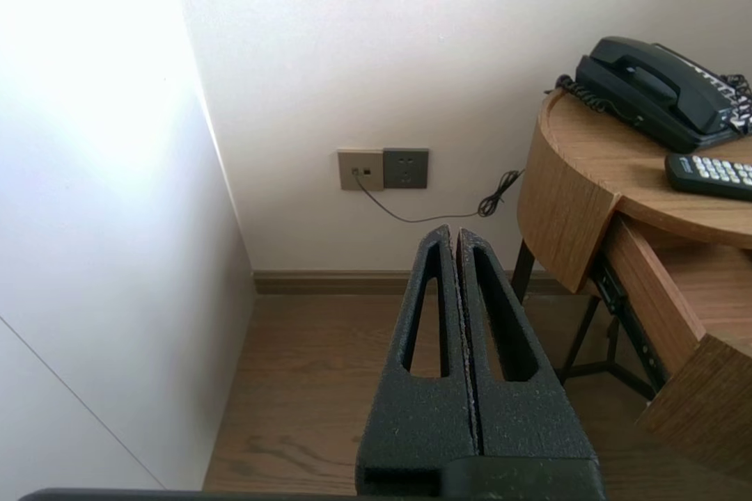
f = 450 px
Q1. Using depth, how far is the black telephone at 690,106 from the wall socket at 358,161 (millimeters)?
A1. Approx. 552mm

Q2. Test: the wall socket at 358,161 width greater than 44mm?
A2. Yes

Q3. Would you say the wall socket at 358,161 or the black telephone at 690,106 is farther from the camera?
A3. The wall socket

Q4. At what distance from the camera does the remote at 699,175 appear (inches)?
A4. Approx. 18in

